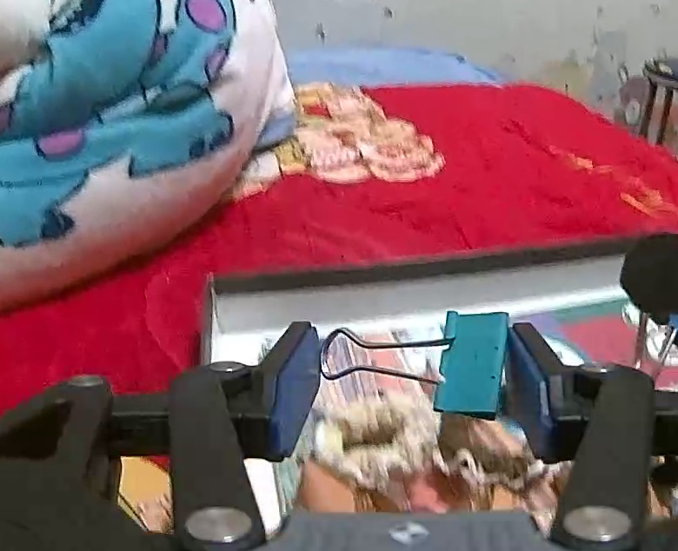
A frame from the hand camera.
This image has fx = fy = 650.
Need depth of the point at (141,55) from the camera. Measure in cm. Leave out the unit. 42.6
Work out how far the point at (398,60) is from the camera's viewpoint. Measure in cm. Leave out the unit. 106.0
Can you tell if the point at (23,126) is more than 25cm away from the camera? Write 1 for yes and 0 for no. 1
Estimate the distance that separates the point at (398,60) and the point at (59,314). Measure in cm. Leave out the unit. 81.4
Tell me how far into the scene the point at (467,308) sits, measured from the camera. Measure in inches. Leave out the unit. 16.2
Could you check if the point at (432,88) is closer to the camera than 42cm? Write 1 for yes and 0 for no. 0
